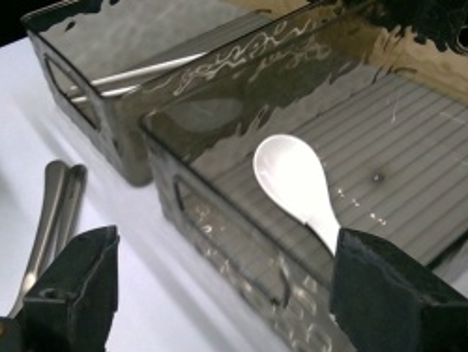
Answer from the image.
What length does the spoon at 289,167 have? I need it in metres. approx. 0.068 m
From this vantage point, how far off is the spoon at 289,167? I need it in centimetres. approx. 25.9 cm
